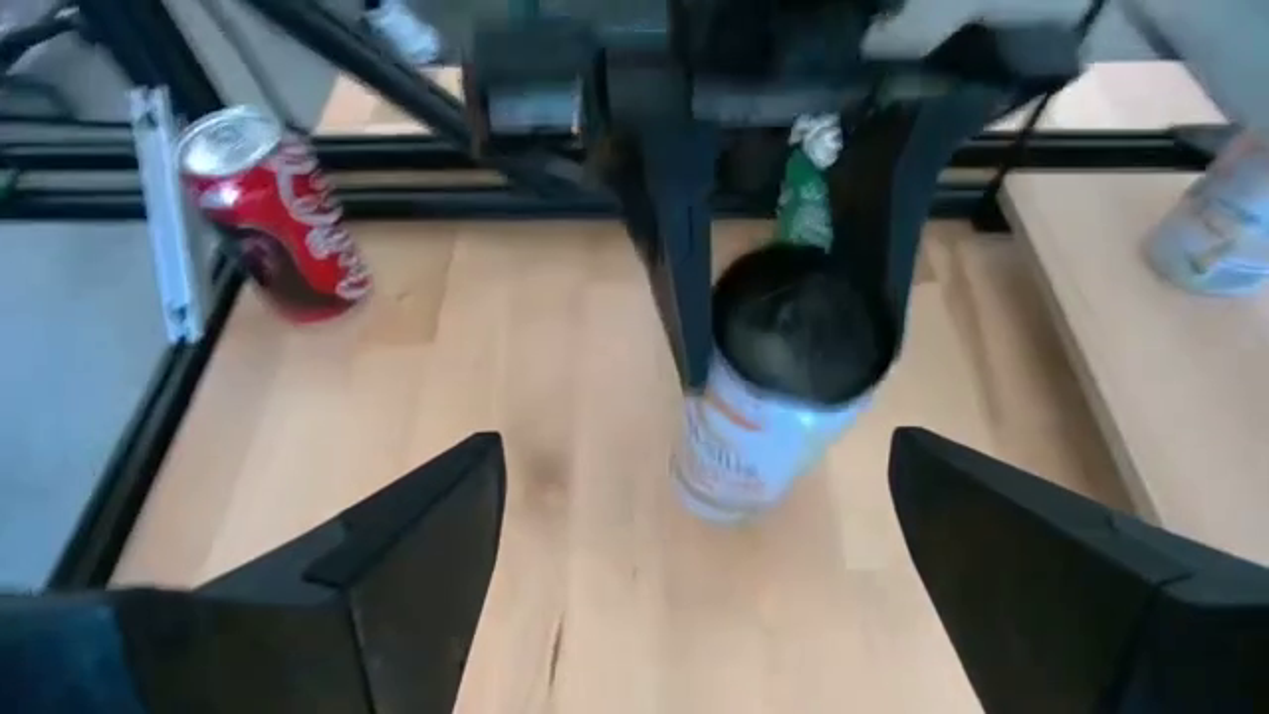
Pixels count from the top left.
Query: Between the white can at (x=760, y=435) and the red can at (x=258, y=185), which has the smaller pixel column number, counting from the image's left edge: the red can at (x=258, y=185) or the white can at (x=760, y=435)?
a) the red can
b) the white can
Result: a
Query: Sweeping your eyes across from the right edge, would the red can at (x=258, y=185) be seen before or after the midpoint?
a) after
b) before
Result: a
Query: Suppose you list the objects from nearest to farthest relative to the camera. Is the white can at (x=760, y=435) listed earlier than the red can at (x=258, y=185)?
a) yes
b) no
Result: a
